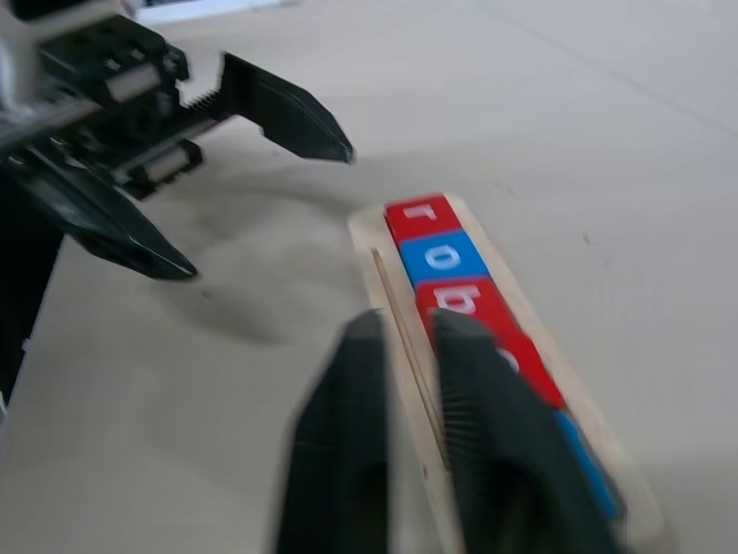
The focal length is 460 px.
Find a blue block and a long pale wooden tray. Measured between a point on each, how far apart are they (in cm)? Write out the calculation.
Blue block: at (439, 256), depth: about 19.6 cm
Long pale wooden tray: at (383, 270), depth: about 20.4 cm
Gap across the image: about 2.5 cm
Depth gap = 20.4 - 19.6 = 0.8 cm
Straight-line distance = sqrt(gap across the image^2 + depth gap^2) = sqrt(2.5^2 + 0.8^2) = 2.6 cm
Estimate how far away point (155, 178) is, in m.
0.192
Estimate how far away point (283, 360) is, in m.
0.179
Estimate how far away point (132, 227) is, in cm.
14.0
